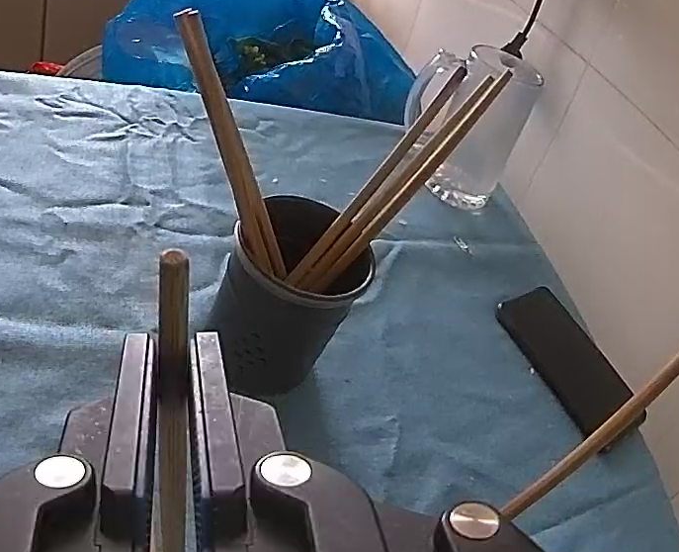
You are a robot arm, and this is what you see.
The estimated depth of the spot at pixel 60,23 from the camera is 1.319 m.
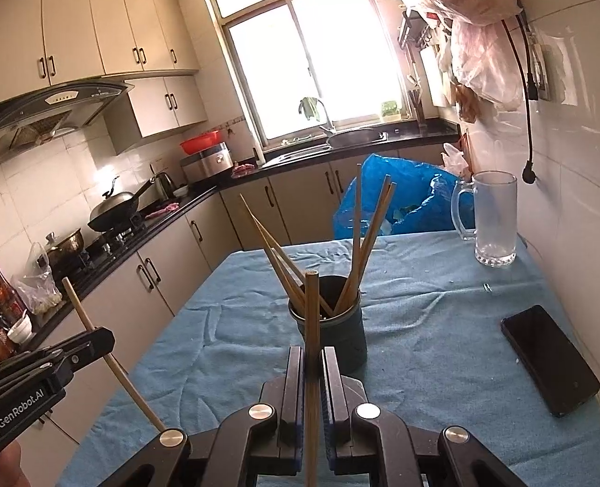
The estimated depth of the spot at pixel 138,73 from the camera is 1.345 m.
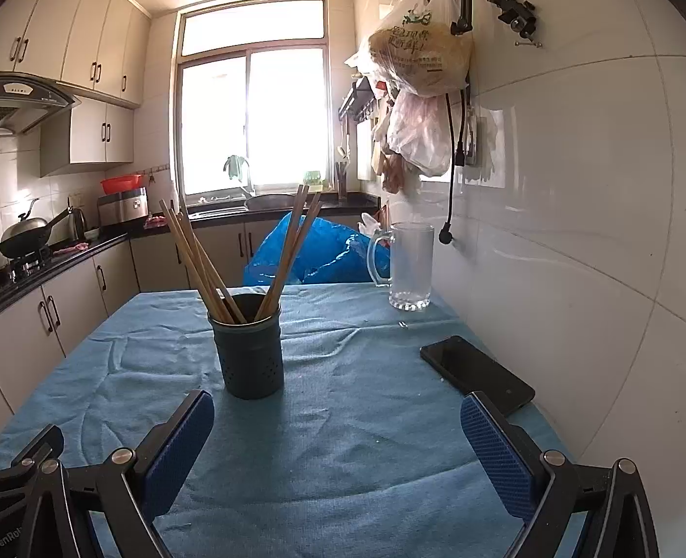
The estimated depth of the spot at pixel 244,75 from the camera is 1.756 m.
